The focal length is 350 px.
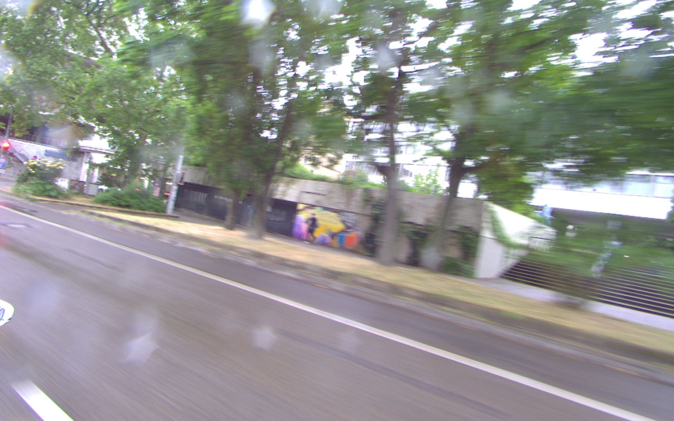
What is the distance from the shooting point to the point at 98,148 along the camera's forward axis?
127 feet

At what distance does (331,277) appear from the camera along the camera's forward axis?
28.5ft

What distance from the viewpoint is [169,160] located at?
97.3ft

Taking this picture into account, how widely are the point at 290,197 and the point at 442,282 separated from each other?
636 inches

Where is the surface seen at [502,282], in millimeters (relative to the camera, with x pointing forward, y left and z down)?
(15098, -7131, 2642)

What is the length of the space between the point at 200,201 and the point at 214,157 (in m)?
22.1

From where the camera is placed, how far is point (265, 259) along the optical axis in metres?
9.85

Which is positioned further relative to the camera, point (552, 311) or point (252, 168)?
point (252, 168)

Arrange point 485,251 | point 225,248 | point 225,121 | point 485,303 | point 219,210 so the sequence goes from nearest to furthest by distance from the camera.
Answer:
point 485,303 → point 225,248 → point 225,121 → point 485,251 → point 219,210

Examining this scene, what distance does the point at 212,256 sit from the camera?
32.2 feet

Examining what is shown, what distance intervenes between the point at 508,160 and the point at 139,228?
42.0ft

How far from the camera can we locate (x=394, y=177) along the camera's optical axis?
9.63 m

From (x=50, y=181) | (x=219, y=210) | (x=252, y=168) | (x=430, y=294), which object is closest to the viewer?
(x=430, y=294)

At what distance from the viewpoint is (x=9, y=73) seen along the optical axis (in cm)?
1995

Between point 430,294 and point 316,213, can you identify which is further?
point 316,213

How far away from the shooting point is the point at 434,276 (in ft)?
30.8

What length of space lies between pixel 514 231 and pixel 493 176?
8.83 meters

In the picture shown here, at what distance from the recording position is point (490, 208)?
51.5ft

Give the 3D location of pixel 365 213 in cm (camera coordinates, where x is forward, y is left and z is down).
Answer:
(1954, -156, -33)

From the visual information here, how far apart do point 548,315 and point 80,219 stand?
16.5m

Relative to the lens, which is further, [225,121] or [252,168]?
[252,168]

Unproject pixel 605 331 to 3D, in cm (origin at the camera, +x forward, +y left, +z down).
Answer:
(613, -472, 189)

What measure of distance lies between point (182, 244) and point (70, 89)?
2208 centimetres
